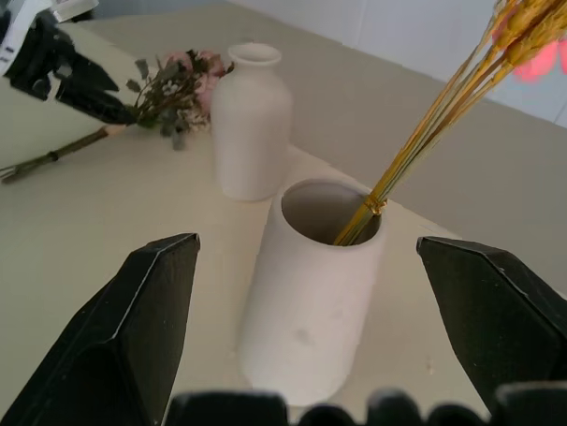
The 3D distance between pixel (174, 124) and the wider plain white cylinder vase @ (312, 286) comes to 34.3 cm.
Measured from the camera, pixel (68, 161) is 39.5 cm away.
The depth at pixel (174, 124) is 44.8 cm.
Comparing how far the wider plain white cylinder vase @ (312, 286) and pixel (310, 151) are from the camera, the nearer is the wider plain white cylinder vase @ (312, 286).
The depth at pixel (514, 103) is 64.6 cm.
Relative to the camera, pixel (185, 81) sits at a depth of 44.8 cm.
Pixel (283, 373) sits 22.0 cm from the camera.
